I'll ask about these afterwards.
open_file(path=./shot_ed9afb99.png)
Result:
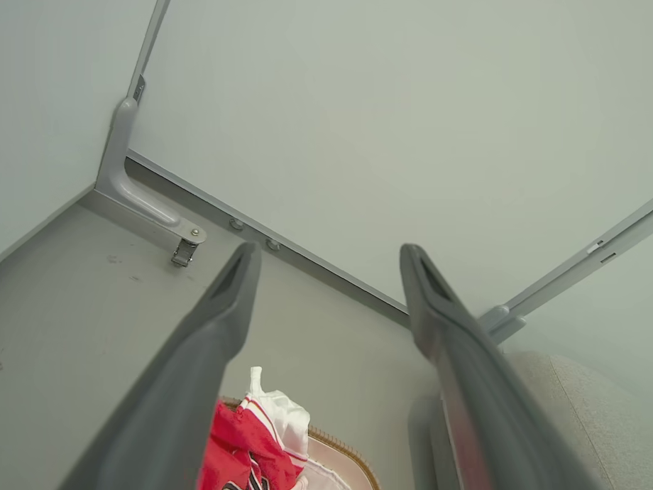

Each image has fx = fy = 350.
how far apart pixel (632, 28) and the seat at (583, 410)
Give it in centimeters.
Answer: 60.4 cm
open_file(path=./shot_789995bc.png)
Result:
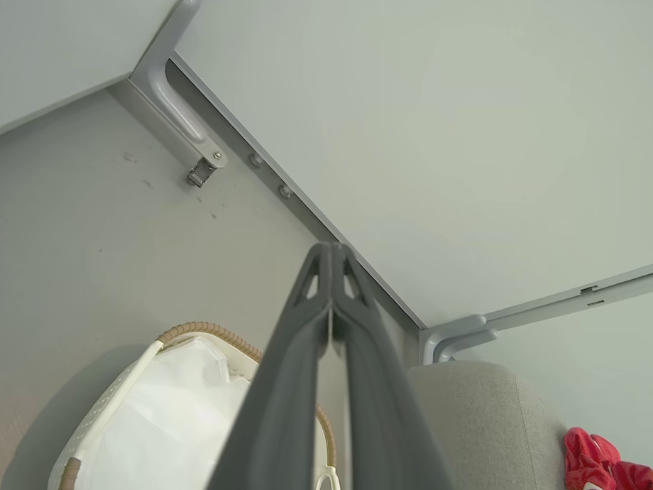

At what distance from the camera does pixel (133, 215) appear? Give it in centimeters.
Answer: 54.6 cm
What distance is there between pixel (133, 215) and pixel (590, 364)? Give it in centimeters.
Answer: 118.5 cm
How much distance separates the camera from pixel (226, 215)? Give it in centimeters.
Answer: 69.4 cm
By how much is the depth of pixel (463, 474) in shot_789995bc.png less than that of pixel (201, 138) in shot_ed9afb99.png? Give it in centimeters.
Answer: 12.8 cm
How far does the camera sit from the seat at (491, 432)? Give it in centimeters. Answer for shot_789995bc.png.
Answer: 56.5 cm
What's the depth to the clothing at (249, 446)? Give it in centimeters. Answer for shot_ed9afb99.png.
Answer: 37.4 cm
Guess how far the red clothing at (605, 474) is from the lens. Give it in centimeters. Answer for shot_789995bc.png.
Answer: 47.9 cm
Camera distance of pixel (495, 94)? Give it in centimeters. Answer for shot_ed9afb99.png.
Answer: 59.2 cm
